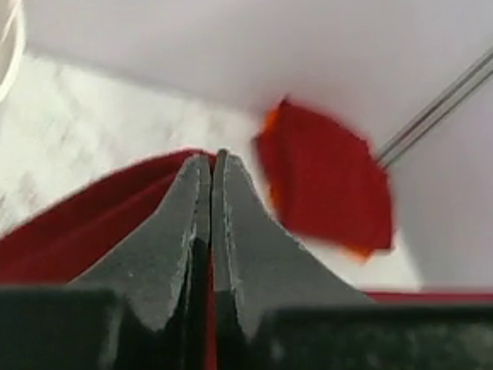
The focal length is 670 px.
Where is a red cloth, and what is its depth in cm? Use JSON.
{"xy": [330, 186], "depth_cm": 102.5}
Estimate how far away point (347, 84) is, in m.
1.145
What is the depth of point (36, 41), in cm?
94.6
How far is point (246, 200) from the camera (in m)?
0.114
